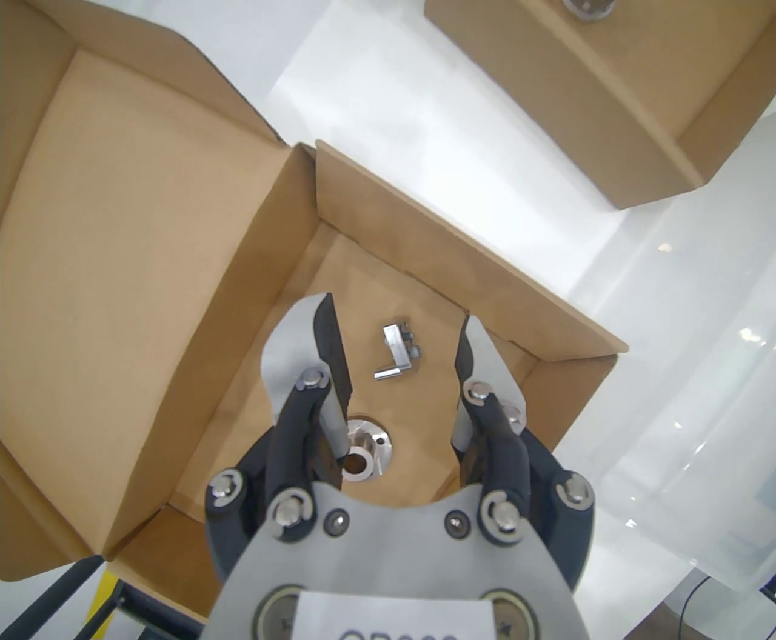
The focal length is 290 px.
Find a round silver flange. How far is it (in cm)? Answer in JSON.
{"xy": [367, 459], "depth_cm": 22.5}
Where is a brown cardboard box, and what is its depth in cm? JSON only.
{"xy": [162, 232], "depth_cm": 16.2}
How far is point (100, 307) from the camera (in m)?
0.173
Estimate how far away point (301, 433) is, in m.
0.078
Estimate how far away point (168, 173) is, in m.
0.160
